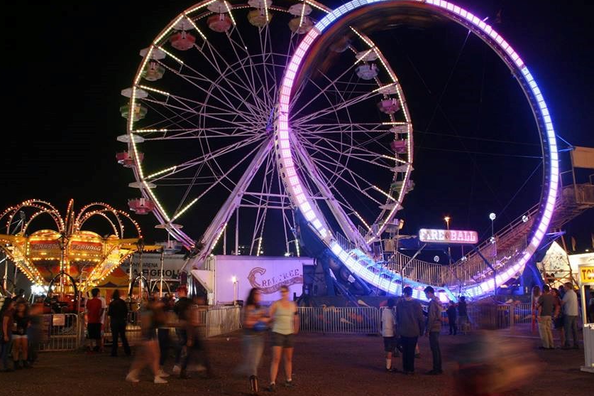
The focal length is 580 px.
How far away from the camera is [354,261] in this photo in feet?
62.5

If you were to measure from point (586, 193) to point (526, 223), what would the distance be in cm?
289

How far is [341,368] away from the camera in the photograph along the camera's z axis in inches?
414

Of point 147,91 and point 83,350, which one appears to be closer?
point 83,350

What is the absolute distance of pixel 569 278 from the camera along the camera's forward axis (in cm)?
2599

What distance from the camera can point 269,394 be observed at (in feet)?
26.6

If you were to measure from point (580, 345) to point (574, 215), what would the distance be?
11.8 m

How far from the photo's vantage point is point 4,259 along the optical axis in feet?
96.1

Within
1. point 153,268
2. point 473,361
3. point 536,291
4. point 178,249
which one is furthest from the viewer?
point 153,268

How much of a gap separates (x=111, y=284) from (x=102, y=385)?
1219 inches

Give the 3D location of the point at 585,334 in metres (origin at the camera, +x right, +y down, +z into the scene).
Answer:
(4.97, 2.34, 10.00)

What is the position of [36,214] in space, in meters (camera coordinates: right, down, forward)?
(-12.69, 0.79, 27.95)

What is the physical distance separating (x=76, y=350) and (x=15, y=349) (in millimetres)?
3150

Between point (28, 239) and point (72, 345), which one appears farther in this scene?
point (28, 239)

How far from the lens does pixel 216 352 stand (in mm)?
12921

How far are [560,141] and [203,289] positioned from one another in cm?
1806

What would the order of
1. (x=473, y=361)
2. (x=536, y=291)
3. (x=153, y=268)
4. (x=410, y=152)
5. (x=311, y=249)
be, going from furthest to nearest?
(x=153, y=268), (x=410, y=152), (x=311, y=249), (x=536, y=291), (x=473, y=361)

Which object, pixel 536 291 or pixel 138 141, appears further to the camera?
pixel 138 141

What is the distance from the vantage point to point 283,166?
17.7 metres

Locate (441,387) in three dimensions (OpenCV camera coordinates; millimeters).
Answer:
(2135, 2810, 8594)

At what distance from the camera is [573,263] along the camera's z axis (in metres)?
31.2

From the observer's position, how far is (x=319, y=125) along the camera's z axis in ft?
77.4

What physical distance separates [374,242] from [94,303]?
41.9 feet
